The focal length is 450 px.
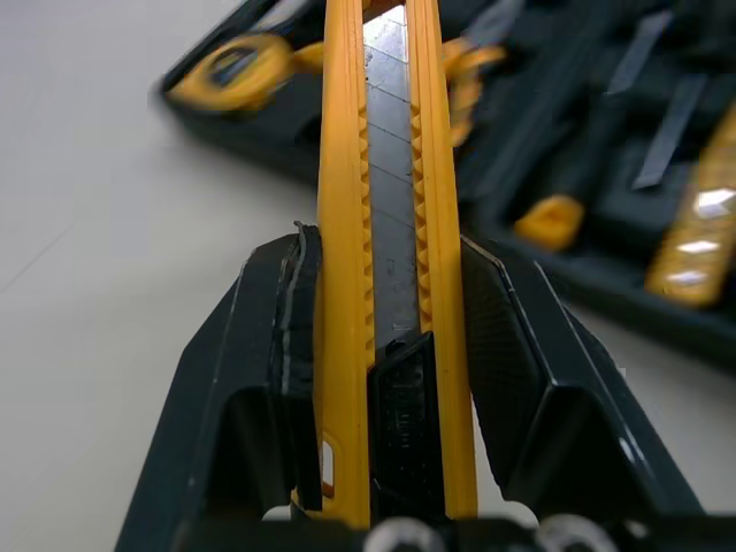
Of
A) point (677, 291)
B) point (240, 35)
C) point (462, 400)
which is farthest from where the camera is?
point (240, 35)

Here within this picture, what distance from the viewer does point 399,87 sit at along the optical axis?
0.105m

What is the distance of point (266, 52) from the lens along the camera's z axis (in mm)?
230

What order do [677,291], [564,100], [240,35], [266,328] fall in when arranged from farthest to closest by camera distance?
[240,35], [564,100], [677,291], [266,328]

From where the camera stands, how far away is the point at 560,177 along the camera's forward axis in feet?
0.554

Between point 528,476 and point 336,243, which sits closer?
point 528,476

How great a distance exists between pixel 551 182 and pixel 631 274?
0.044 metres

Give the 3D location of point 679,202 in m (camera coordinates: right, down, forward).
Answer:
(0.109, -0.026, 0.157)

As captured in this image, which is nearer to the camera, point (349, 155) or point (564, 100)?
point (349, 155)

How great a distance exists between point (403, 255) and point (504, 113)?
0.399 ft

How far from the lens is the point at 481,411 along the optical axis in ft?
0.250

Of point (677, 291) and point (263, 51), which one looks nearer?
point (677, 291)

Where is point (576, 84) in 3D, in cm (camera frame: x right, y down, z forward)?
(8.9, -8.2, 19.1)

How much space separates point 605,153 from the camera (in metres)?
0.174

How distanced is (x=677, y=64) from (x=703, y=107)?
26 mm

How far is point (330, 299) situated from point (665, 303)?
11.4 centimetres

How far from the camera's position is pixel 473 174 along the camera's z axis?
0.169m

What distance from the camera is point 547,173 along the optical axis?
0.171 m

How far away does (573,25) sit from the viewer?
0.679 feet

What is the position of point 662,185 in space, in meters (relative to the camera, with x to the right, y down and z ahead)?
(0.108, -0.033, 0.163)

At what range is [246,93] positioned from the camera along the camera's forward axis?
218mm

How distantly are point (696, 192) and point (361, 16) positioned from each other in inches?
5.14

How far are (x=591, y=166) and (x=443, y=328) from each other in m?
0.123
